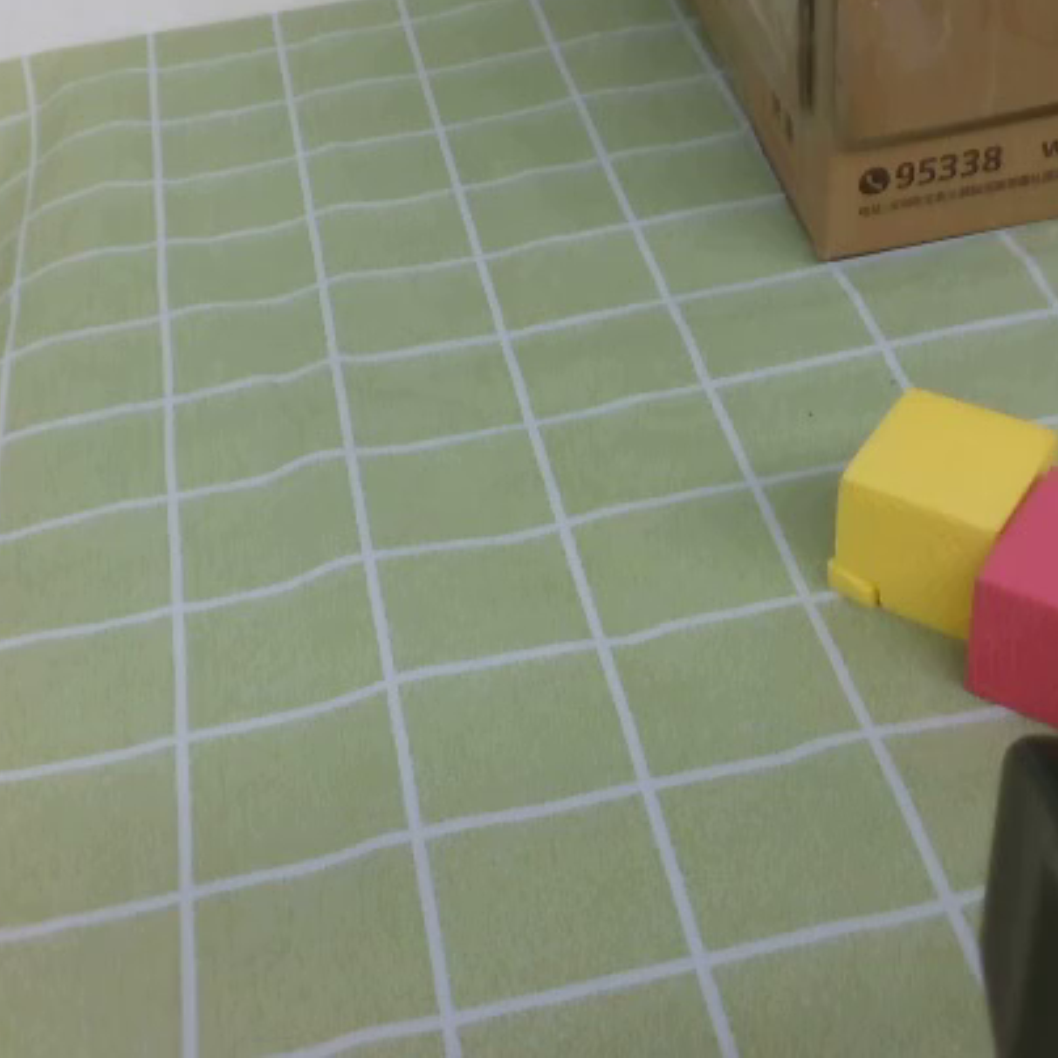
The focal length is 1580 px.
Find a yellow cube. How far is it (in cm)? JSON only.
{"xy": [941, 504], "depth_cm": 33.2}
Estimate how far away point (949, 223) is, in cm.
45.7
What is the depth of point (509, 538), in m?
0.390
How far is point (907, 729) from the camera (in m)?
0.334
